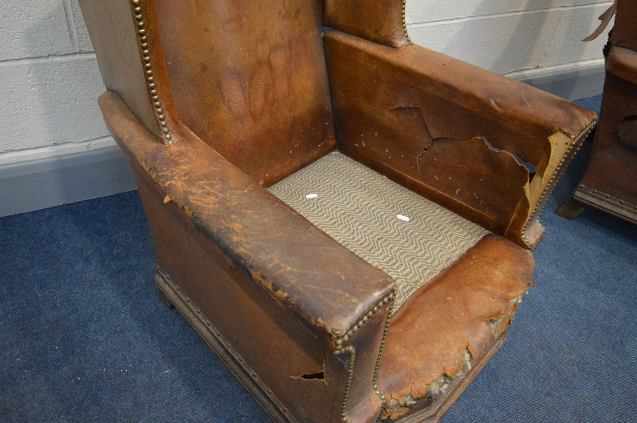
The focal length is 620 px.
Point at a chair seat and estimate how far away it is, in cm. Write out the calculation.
Location: (421, 268)
Opposite edges: (326, 156), (481, 356)
Span in pixels = √((481 − 326)² + (356 − 156)²) = 253 px
Physical span ≈ 52.0 cm
Distance = focal length × physical span ÷ span in pixels = 620 × 52.0 ÷ 253 = 127.4 cm
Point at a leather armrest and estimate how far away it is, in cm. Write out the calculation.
Location: (257, 229)
Opposite edges: (98, 102), (366, 315)
Span in pixels = √((366 − 98)² + (315 − 102)²) = 342 px
Physical span ≈ 53.4 cm
Distance = focal length × physical span ÷ span in pixels = 620 × 53.4 ÷ 342 = 96.8 cm
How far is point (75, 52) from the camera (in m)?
1.580
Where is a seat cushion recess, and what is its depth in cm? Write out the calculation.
Location: (379, 221)
Opposite edges: (288, 177), (456, 259)
Span in pixels = √((456 − 288)² + (259 − 177)²) = 187 px
Physical span ≈ 41.4 cm
Distance = focal length × physical span ÷ span in pixels = 620 × 41.4 ÷ 187 = 137.3 cm
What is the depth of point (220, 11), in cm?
121.9
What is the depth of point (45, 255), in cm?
170.8
